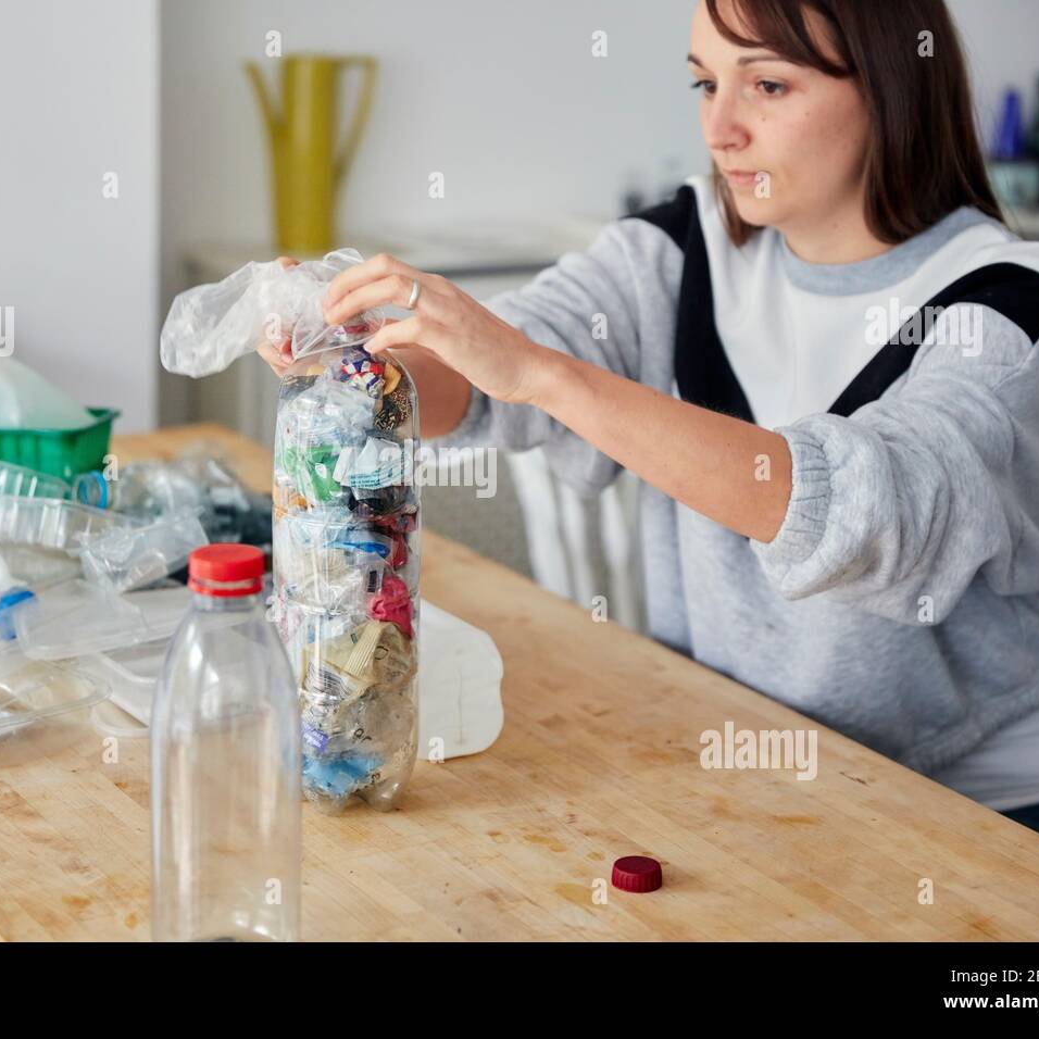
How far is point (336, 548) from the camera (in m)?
1.02
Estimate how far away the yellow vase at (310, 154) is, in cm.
283.6
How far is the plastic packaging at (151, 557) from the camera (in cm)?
134.5
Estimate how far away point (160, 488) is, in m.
1.48
